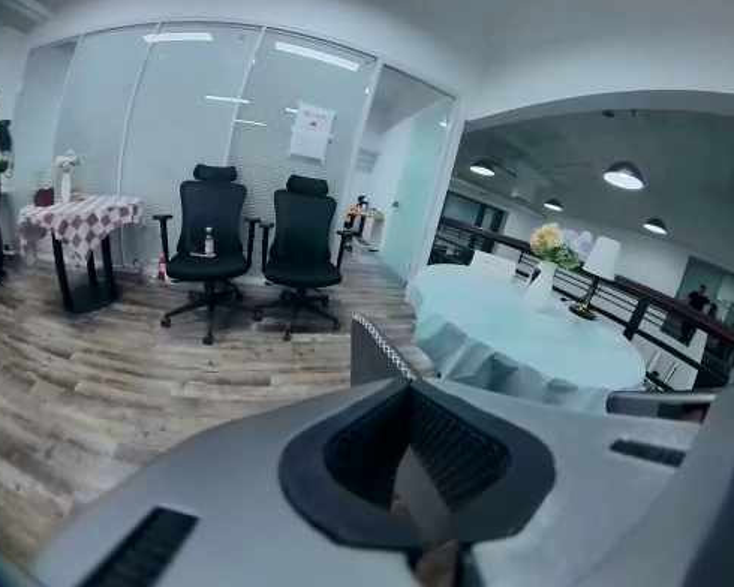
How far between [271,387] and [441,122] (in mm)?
2932

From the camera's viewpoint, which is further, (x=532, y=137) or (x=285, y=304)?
(x=532, y=137)

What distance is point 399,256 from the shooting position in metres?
2.900

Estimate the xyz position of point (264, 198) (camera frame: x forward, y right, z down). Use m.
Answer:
(1.825, -0.910, -0.799)

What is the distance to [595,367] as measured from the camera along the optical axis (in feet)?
1.324

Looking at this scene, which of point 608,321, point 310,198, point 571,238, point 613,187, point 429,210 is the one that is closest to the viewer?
point 571,238

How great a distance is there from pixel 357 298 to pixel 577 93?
2583 millimetres

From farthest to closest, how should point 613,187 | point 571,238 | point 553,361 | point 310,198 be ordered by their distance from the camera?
point 613,187 → point 310,198 → point 571,238 → point 553,361

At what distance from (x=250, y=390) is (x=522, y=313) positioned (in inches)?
51.12

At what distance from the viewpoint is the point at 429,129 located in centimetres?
228.8

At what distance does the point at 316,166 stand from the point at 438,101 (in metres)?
1.665

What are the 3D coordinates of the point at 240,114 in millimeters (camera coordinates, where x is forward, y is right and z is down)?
(1487, -1127, -1444)

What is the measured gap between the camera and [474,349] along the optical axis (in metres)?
0.501

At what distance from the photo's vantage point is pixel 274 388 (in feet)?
3.808

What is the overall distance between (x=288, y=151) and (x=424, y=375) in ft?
6.778

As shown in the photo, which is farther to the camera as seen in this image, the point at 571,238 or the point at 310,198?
the point at 310,198

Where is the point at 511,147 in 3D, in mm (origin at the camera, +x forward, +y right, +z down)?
(4084, 3394, -3542)

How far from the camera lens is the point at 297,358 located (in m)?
1.401

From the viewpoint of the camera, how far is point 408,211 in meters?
2.731

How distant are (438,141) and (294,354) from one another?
2533 mm

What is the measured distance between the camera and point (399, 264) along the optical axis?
2887 millimetres

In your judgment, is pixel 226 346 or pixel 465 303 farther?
pixel 226 346

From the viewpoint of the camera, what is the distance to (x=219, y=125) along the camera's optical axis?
147.9 cm
